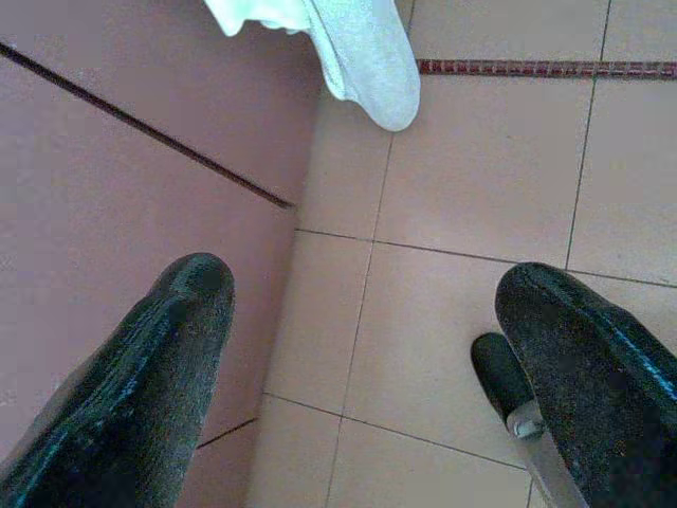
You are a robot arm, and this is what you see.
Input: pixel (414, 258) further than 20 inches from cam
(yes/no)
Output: Yes.
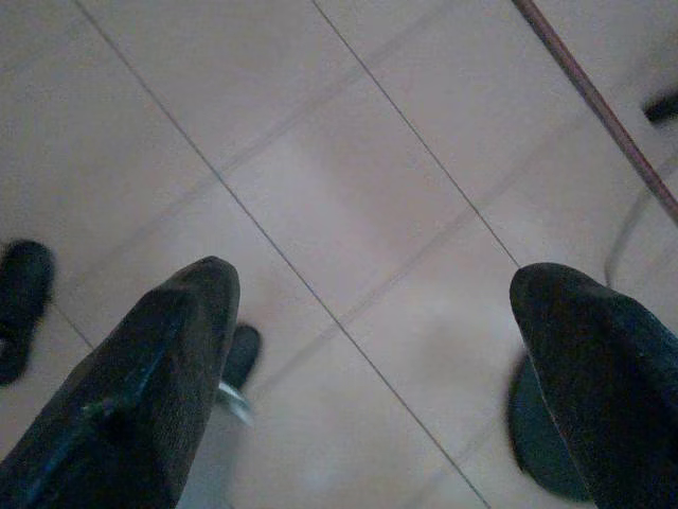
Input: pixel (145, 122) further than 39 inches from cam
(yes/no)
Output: No.
